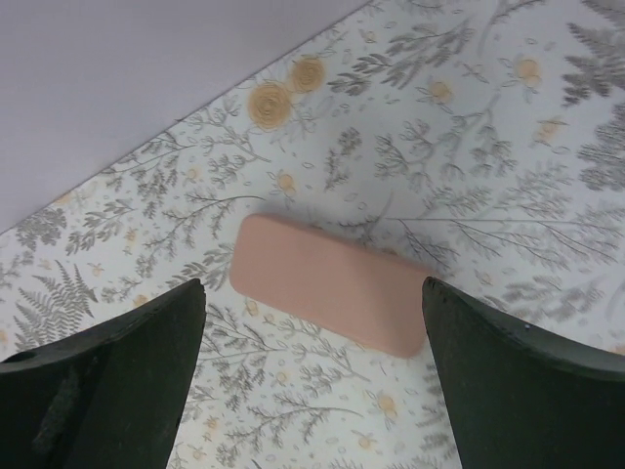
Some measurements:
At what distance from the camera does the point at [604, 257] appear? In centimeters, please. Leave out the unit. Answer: 25.6
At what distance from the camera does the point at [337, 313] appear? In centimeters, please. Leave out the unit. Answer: 29.5
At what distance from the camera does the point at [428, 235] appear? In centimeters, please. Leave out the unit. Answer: 29.1
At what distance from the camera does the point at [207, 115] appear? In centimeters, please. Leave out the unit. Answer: 34.1
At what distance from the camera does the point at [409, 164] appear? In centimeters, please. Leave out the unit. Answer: 29.1
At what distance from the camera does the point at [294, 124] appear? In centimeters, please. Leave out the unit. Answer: 31.7
